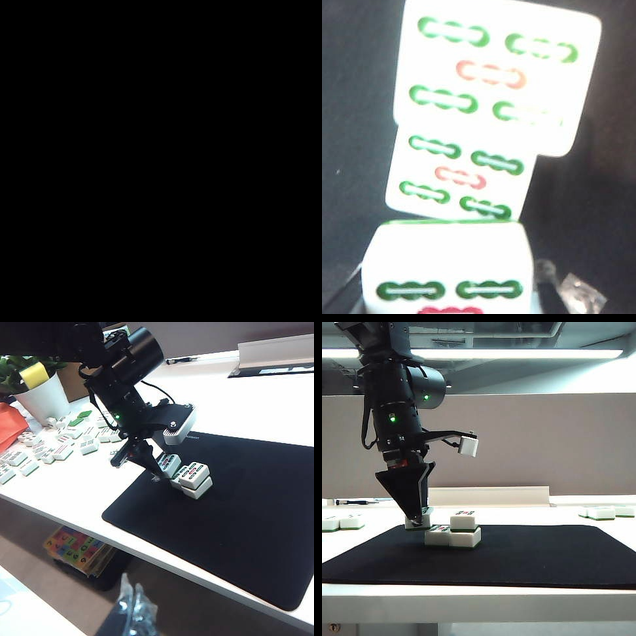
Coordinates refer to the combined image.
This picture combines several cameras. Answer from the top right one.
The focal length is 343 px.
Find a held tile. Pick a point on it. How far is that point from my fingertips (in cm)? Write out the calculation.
Where the fingertips would meet: pixel (450, 277), depth ~ 9.5 cm
Held tile: pixel (446, 260), depth ~ 9.0 cm
Forward = object depth - fingertip depth = 9.0 - 9.5 = -0.5 cm
Right of the fingertips ~ -0.1 cm
Down from the fingertips ~ -0.7 cm
Straight-line distance = sqrt(forward**2 + right**2 + down**2) = sqrt((-0.5)**2 + (-0.1)**2 + (-0.7)**2) = 0.9 cm
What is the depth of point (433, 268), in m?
0.090
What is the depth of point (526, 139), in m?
0.086
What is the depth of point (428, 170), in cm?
11.0
